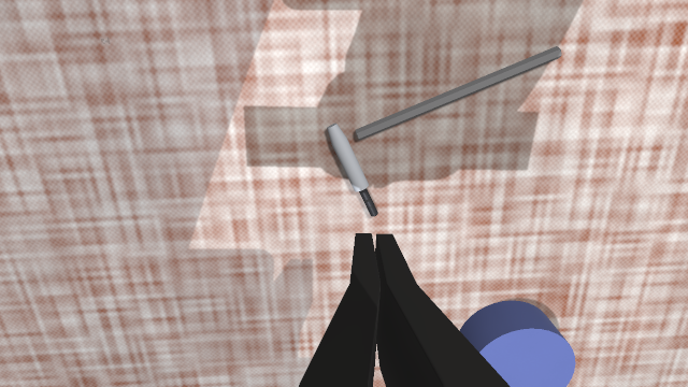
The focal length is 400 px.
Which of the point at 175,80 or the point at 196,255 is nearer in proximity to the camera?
the point at 175,80

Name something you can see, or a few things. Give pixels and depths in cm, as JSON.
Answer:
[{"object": "cylinder", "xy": [521, 344], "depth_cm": 17.8}, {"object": "plug", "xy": [350, 166], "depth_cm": 16.1}]

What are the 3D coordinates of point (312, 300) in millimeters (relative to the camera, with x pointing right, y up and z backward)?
(-15, -51, -190)

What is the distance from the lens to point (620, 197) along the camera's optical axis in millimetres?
178

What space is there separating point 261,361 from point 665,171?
20.7 cm

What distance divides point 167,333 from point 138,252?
4.5 centimetres

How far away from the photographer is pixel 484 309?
19.4 cm

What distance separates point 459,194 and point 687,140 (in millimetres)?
98

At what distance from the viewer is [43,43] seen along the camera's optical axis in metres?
0.147

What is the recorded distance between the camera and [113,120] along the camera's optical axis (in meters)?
0.158

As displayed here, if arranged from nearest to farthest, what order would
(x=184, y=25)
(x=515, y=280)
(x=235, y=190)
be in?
1. (x=184, y=25)
2. (x=235, y=190)
3. (x=515, y=280)

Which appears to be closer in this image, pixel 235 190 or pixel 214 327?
pixel 235 190

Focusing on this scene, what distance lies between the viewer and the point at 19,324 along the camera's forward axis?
7.42 inches

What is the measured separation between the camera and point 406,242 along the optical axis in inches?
7.14

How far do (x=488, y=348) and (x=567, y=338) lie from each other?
0.056m

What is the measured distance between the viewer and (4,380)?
0.654 feet

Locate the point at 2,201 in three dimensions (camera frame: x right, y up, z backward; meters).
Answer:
(-0.143, -0.003, -0.167)

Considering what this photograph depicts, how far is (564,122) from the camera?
16.5 centimetres
